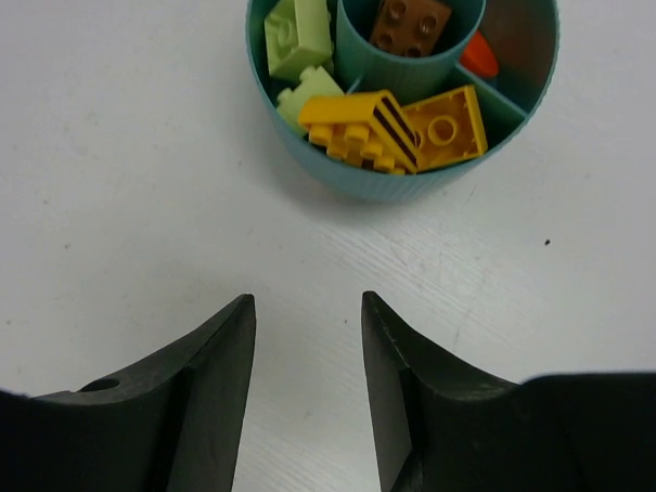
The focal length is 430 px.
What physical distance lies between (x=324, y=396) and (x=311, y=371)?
0.02m

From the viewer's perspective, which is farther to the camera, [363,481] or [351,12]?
[363,481]

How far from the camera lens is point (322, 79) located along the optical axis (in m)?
0.20

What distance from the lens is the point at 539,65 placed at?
0.21 meters

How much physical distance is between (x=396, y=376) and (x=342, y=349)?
0.689 ft

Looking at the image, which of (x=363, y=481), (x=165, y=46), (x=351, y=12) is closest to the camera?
(x=351, y=12)

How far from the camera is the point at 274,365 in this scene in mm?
284

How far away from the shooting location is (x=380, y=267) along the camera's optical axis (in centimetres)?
28.9

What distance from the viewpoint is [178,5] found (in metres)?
0.30

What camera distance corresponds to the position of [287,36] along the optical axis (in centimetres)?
20.9

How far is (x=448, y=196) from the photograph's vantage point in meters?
0.29

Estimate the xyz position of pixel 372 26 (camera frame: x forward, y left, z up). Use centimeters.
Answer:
(22.4, -2.3, 11.5)

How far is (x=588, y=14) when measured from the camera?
0.993 ft

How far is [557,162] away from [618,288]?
95 millimetres

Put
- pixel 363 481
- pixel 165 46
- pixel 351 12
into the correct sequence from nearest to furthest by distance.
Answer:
1. pixel 351 12
2. pixel 363 481
3. pixel 165 46

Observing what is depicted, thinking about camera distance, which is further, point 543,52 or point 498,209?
point 498,209

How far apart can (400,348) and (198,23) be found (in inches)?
11.63

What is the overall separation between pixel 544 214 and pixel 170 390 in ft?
0.94

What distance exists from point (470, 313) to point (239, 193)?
175 millimetres

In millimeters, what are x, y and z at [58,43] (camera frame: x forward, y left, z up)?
(299, 192, 144)

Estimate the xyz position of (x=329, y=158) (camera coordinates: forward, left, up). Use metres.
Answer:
(0.195, 0.000, 0.040)

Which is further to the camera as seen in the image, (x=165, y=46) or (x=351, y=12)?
(x=165, y=46)

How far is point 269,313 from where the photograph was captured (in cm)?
28.6
